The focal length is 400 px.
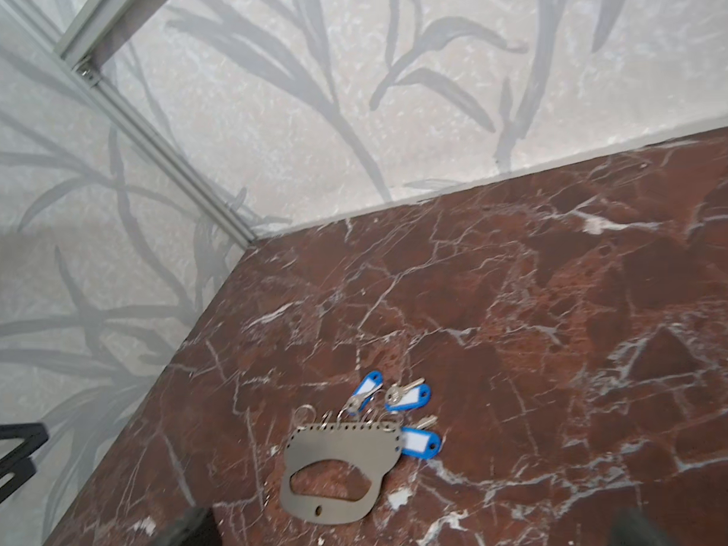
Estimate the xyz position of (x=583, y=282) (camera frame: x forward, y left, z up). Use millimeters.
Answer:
(335, -194, -8)

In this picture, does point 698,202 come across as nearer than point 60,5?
Yes

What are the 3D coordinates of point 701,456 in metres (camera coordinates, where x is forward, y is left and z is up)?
(0.212, -0.200, -0.102)

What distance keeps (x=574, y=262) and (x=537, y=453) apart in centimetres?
17.2

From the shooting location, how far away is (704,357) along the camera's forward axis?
243 millimetres

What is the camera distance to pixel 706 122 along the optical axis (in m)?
0.369

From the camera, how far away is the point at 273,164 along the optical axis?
73.3 centimetres

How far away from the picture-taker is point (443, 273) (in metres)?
0.453

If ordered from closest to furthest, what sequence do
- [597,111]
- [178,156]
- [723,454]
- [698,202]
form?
[723,454]
[698,202]
[597,111]
[178,156]

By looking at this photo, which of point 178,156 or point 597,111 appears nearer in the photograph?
point 597,111

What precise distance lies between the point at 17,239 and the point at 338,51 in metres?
0.552

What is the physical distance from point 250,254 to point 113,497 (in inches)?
16.97

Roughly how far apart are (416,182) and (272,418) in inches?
14.79

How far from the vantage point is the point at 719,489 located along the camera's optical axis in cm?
19.9

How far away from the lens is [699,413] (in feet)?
0.741

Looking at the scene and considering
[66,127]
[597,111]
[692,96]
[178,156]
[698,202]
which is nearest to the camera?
[698,202]

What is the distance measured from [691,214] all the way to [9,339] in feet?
2.877

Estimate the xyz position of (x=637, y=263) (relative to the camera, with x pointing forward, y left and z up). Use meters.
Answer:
(0.316, -0.231, 0.008)

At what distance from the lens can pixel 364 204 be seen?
2.320ft

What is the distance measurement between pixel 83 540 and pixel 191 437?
0.177 m

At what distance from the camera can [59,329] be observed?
2.272 feet

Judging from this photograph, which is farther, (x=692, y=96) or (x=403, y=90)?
(x=403, y=90)

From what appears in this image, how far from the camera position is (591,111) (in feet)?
1.437
